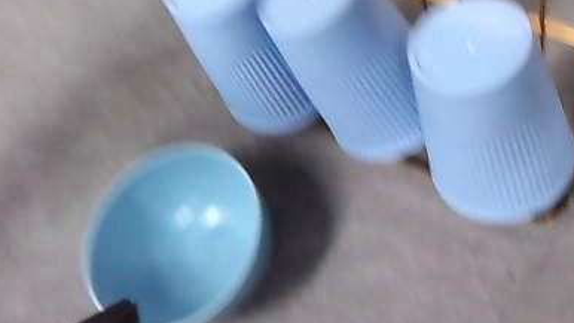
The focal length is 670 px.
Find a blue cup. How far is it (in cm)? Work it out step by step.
Position in the image: (500, 139)
Opposite edges: (425, 133), (553, 85)
Apparent size = √((553 - 425)² + (133 - 85)²) = 137 px
Physical size ≈ 6.4 cm
Distance from the camera = focal length · physical size / apparent size = 670 · 6.4 / 137 = 31.3 cm
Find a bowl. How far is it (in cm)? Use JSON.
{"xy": [176, 241], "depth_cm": 45.9}
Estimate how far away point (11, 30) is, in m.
0.618
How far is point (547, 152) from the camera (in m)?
0.329
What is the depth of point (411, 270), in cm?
41.4
